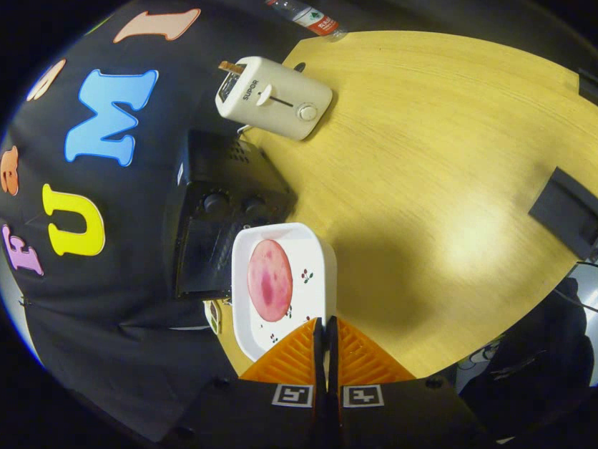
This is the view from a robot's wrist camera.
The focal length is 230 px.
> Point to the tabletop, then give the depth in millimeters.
441,150, 212 mm
